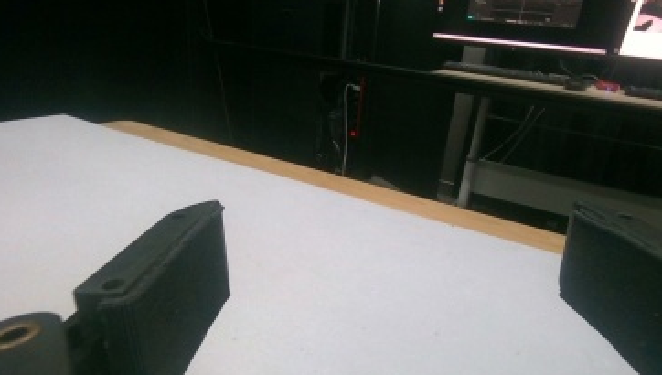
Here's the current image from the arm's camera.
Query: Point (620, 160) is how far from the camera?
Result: 1.773 m
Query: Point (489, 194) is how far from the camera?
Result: 1.779 m
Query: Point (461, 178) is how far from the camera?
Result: 1.888 m
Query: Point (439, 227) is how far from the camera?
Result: 0.382 m
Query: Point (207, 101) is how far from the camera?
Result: 1.647 m
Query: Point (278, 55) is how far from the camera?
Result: 1.298 m
